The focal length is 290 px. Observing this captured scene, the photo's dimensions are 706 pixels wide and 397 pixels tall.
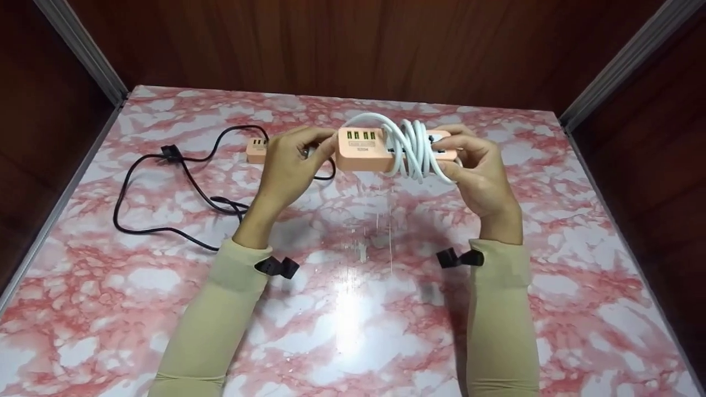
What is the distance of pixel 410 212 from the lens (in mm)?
596

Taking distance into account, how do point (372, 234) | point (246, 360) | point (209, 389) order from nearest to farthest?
point (209, 389), point (246, 360), point (372, 234)

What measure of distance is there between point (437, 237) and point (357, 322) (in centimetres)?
22.5

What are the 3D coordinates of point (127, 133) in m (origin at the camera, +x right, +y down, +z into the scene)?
(-0.491, -0.151, 0.648)

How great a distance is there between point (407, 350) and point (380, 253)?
16.6cm

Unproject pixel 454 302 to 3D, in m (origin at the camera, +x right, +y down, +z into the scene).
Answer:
(0.189, 0.177, 0.510)

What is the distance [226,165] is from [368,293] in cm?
39.7

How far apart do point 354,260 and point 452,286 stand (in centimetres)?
18.2

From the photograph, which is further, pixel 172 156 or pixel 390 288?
pixel 172 156

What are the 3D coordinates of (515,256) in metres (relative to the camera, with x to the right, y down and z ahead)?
(0.223, 0.074, 0.386)

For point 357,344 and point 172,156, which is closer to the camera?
point 357,344

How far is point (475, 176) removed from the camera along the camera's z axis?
0.372 metres

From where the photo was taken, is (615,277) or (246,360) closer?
(246,360)

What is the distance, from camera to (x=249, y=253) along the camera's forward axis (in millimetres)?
372

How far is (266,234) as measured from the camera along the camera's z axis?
0.403 meters

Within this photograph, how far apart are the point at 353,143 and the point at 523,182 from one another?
488 mm

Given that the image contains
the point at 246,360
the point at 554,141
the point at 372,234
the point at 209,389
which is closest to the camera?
the point at 209,389

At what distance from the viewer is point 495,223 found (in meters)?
0.404

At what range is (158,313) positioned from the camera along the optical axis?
18.31 inches

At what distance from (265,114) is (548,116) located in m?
0.747

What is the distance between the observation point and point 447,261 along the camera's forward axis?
16.61 inches

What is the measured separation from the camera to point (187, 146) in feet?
2.101

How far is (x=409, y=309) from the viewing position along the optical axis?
0.498 meters
